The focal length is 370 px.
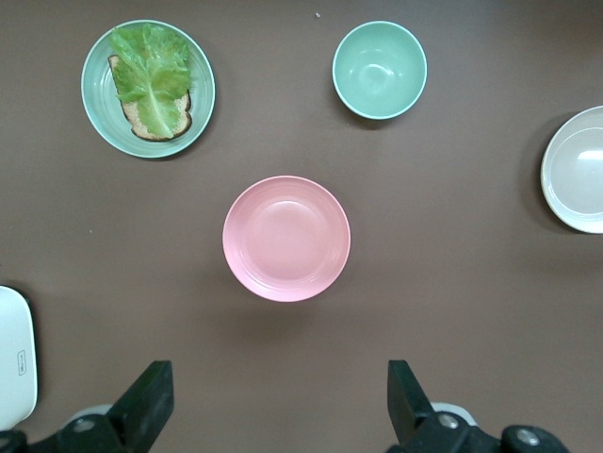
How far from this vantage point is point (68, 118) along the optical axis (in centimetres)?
57.1

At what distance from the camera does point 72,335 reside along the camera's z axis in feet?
2.006

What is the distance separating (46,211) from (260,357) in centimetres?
42.3

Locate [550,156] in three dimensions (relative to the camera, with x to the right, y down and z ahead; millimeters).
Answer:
(383, -116, 563)

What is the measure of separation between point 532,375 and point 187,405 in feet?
1.956

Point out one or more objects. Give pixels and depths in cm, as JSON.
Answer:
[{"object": "pink plate", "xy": [287, 239], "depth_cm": 59.2}]

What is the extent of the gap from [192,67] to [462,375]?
2.188 ft

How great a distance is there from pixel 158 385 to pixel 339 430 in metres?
0.587

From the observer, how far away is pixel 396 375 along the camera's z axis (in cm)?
13.5

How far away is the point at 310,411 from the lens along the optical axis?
62.8cm

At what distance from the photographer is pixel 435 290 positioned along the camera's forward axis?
1.985 feet

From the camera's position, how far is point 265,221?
1.932ft

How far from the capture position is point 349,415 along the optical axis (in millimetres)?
629

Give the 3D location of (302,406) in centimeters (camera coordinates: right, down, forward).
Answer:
(-0.3, 30.2, 62.7)

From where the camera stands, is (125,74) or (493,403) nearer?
(125,74)

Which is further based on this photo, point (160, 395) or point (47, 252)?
point (47, 252)

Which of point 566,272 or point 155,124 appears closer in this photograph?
point 155,124

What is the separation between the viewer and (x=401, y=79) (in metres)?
0.545
